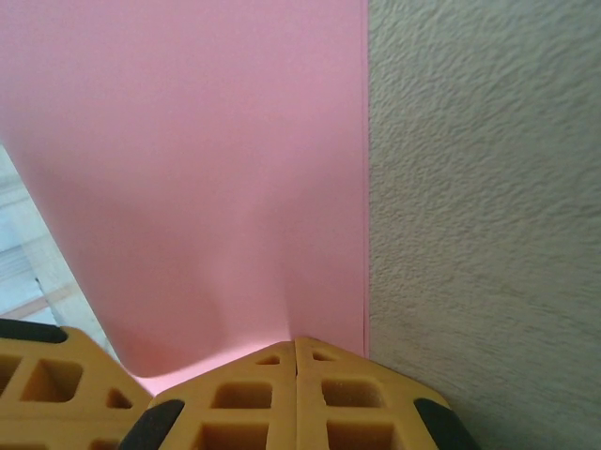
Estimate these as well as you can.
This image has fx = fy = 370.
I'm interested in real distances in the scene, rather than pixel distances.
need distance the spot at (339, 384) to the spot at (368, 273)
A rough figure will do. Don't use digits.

twenty-four millimetres

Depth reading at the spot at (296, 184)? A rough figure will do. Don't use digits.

sixty-eight millimetres

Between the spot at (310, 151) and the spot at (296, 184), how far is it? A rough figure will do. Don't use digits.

eight millimetres

